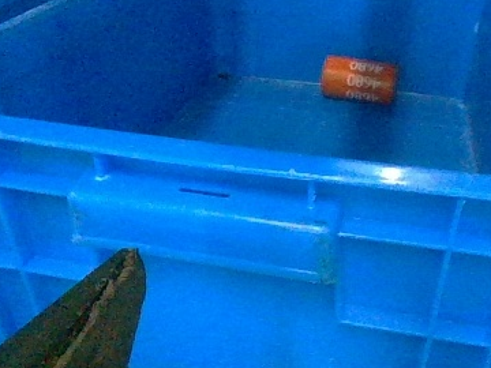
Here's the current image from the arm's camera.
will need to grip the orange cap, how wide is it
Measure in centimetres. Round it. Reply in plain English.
4 cm or so.
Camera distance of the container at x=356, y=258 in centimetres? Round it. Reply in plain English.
21 cm, roughly.
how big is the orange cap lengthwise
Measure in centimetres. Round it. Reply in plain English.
Best guess, 8 cm.
